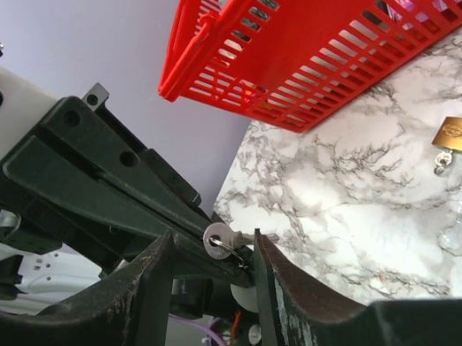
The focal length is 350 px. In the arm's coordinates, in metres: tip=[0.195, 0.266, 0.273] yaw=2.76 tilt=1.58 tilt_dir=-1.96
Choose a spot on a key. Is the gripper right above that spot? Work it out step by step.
Key: pixel (222, 241)
Spot straight below the gripper: (240, 253)
Gap right in the picture: about -0.004 m
Gap up in the picture: about 0.006 m
Picture right, in the arm's axes = (cos(yaw), sin(yaw)) = (cos(2.76), sin(2.76)) = (-0.928, 0.372)
Picture up, in the arm's axes = (-sin(yaw), cos(yaw)) = (-0.372, -0.928)
Move = gap right * picture right + gap up * picture up = -0.004 * (-0.928, 0.372) + 0.006 * (-0.372, -0.928) = (0.001, -0.007) m
Goal = tip + move = (0.195, 0.266) + (0.001, -0.007) = (0.196, 0.259) m
Distance to move = sqrt(0.001^2 + (-0.007)^2) = 0.007 m
Lined up (within 0.02 m)? 0.007 < 0.02, so yes
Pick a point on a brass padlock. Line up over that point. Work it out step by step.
Brass padlock: pixel (457, 134)
Spot straight below the gripper: (240, 253)
Gap right in the picture: about 0.053 m
Gap up in the picture: about 0.179 m
Picture right, in the arm's axes = (cos(yaw), sin(yaw)) = (cos(2.76), sin(2.76)) = (-0.928, 0.372)
Picture up, in the arm's axes = (-sin(yaw), cos(yaw)) = (-0.372, -0.928)
Move = gap right * picture right + gap up * picture up = 0.053 * (-0.928, 0.372) + 0.179 * (-0.372, -0.928) = (-0.116, -0.146) m
Goal = tip + move = (0.195, 0.266) + (-0.116, -0.146) = (0.079, 0.120) m
Distance to move = sqrt((-0.116)^2 + (-0.146)^2) = 0.186 m
Lined up already (within 0.02 m)? 0.186 >= 0.02, so no
